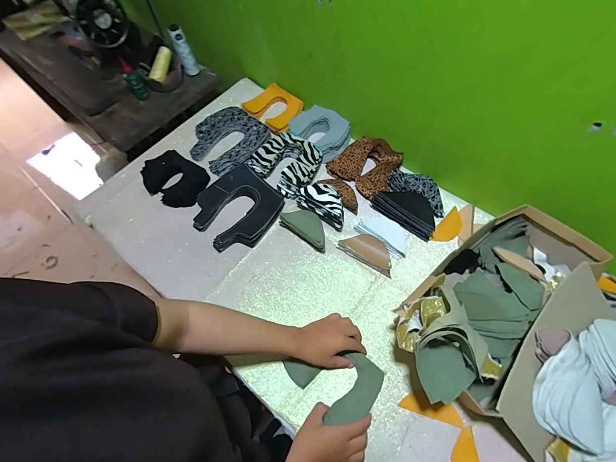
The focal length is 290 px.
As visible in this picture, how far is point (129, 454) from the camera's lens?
190 millimetres

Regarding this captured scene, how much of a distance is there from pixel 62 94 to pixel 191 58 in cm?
40.8

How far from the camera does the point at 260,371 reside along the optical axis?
53.0cm

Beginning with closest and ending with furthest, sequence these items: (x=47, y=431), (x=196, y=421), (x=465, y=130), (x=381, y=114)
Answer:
(x=47, y=431)
(x=196, y=421)
(x=465, y=130)
(x=381, y=114)

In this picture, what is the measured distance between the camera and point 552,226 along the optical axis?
52.2 centimetres

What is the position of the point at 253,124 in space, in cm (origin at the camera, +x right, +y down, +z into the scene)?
(-14.7, -28.6, 77.2)

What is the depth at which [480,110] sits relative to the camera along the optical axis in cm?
53.2

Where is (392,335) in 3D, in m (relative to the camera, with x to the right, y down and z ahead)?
(0.161, 0.200, 0.549)

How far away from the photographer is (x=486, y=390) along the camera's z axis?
491 mm

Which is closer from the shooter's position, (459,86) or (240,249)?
(459,86)

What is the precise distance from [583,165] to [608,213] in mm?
91

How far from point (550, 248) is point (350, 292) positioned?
392 mm

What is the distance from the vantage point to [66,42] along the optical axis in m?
0.92

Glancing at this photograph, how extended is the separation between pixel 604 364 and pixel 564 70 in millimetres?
454

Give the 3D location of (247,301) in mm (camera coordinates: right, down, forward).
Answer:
(-124, 145, 588)

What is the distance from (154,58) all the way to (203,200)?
47.3 cm

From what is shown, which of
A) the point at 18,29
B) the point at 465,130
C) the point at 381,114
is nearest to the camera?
the point at 465,130

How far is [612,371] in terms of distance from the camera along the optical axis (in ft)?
1.44

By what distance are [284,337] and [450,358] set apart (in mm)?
252

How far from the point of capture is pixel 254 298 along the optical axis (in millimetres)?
592

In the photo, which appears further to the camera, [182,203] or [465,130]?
[182,203]

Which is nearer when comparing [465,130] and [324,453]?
[324,453]

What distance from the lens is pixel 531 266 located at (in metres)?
0.54
